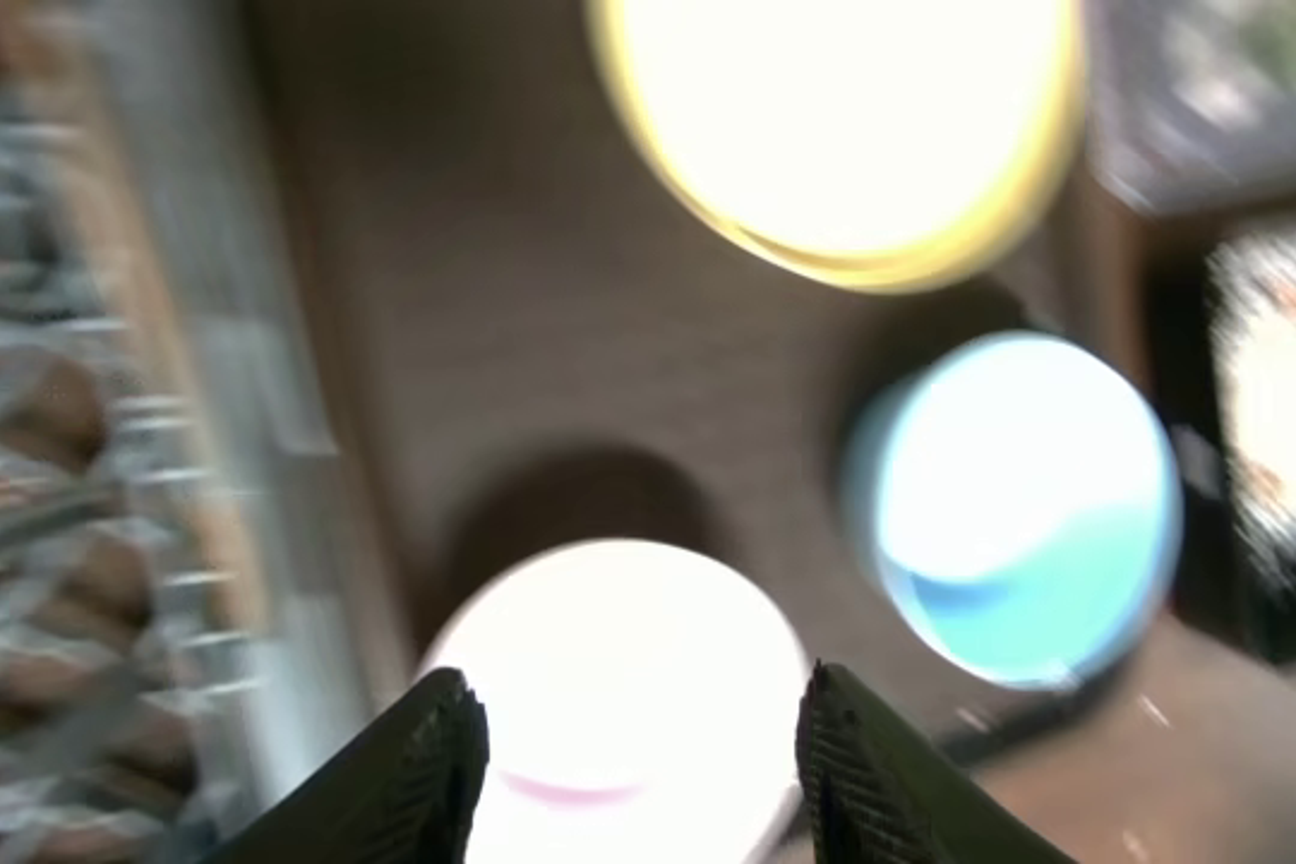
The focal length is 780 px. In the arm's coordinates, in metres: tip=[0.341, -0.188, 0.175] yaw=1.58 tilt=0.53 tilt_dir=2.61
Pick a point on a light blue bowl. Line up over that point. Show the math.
Light blue bowl: at (1011, 476)
Where the gripper would land: (475, 527)
Gap right in the image ≈ 0.211 m
Gap up in the image ≈ 0.016 m
Image right, in the arm's axes = (cos(yaw), sin(yaw)) = (cos(1.58), sin(1.58)) = (-0.009, 1.000)
Image up, in the arm's axes = (-sin(yaw), cos(yaw)) = (-1.000, -0.009)
Move = gap right × image right + gap up × image up = 0.211 × (-0.009, 1.000) + 0.016 × (-1.000, -0.009) = (-0.018, 0.211) m
Goal = tip + move = (0.341, -0.188) + (-0.018, 0.211) = (0.323, 0.023) m
Distance to move = √((-0.018)² + 0.211²) = 0.212 m
Lined up to begin with (within 0.02 m)? 0.212 ≥ 0.02, so no
